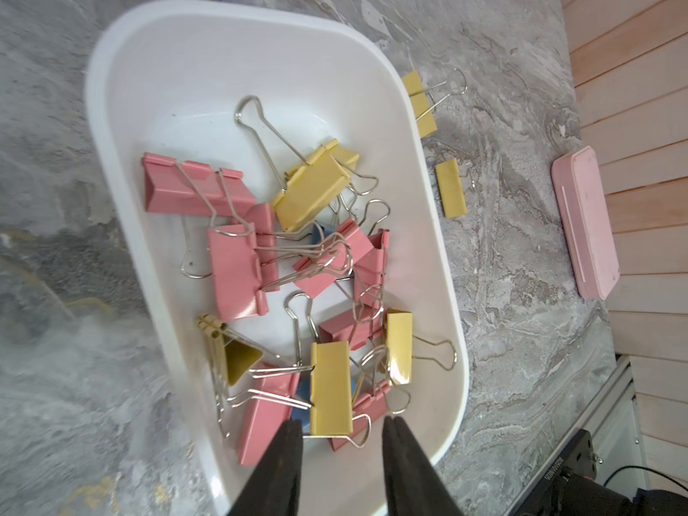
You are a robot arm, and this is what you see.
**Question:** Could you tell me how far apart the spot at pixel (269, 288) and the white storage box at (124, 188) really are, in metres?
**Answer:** 0.082

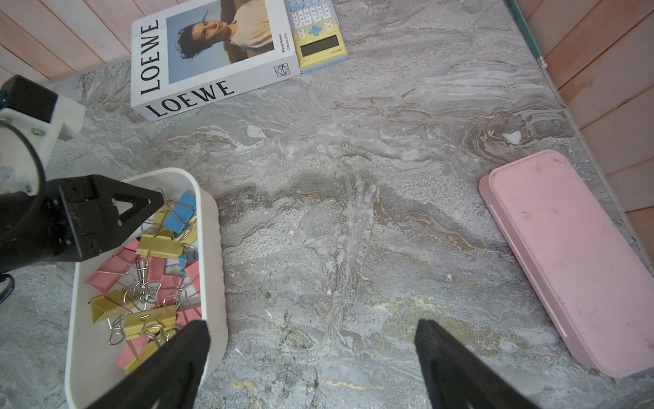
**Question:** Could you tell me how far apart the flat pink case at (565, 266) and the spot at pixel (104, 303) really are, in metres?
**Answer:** 0.513

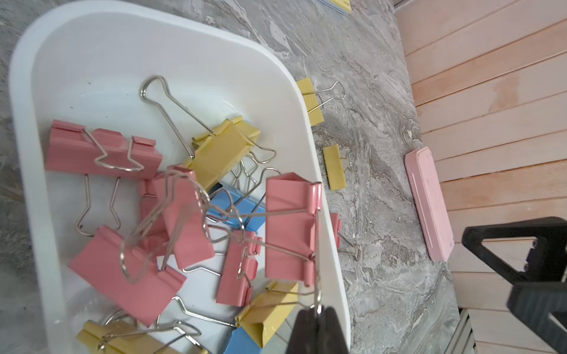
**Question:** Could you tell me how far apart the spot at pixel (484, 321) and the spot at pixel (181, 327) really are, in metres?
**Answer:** 0.664

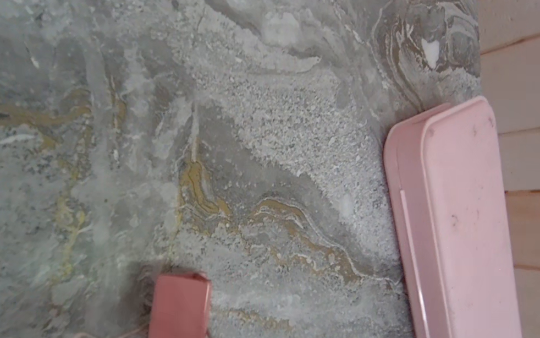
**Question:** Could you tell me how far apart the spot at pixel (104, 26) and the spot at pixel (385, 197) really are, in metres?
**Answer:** 0.176

